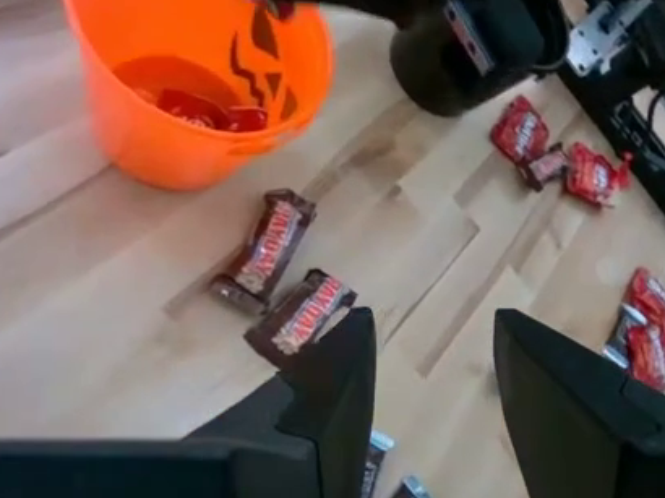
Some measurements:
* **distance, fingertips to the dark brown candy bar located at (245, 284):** 27 cm
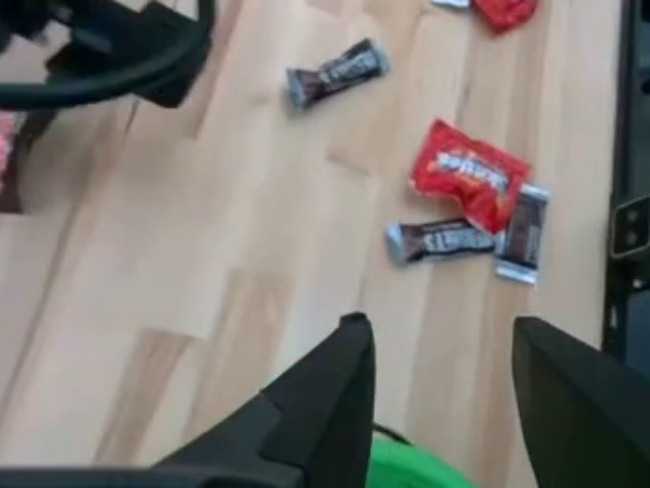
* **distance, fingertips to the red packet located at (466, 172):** 34 cm
